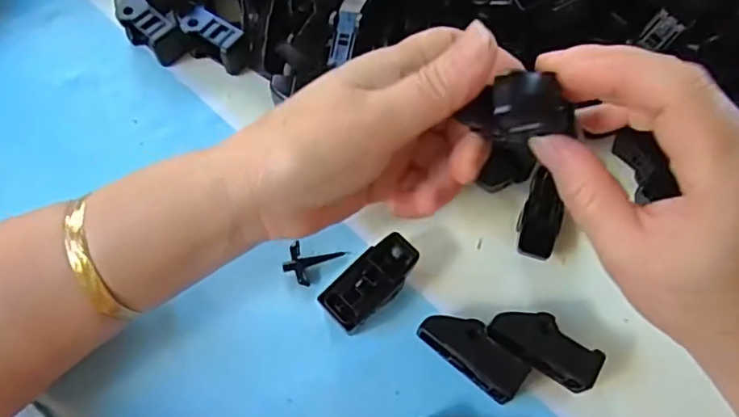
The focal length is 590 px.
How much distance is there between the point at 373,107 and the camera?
0.678 ft

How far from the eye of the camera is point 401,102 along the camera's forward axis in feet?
0.677

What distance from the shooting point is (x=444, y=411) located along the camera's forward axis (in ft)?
0.870

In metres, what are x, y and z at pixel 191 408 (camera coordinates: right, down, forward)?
(-0.080, 0.089, 0.265)

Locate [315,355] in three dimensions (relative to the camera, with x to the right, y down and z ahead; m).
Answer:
(-0.025, 0.068, 0.274)

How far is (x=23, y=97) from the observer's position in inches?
13.06

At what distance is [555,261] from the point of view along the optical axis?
0.292m

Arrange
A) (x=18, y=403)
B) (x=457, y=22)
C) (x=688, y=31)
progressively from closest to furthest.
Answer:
(x=18, y=403), (x=688, y=31), (x=457, y=22)

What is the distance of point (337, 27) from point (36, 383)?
0.694 feet

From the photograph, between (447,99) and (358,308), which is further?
(358,308)

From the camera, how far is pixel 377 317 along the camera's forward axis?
0.281 metres

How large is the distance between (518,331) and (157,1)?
0.852 ft

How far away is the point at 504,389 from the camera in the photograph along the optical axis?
252mm

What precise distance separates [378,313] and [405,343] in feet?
0.061

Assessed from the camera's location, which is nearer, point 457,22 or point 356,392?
point 356,392

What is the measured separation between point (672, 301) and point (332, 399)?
147mm

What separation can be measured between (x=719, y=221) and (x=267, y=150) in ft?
0.490

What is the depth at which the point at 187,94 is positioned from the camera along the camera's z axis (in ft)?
1.093

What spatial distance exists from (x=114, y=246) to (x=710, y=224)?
207 millimetres

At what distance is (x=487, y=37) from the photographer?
19.8 centimetres

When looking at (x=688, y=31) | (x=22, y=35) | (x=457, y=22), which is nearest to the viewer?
(x=688, y=31)

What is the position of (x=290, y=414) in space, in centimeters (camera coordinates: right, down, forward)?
(-3.5, 9.2, 26.4)

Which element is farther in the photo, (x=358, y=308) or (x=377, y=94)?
(x=358, y=308)
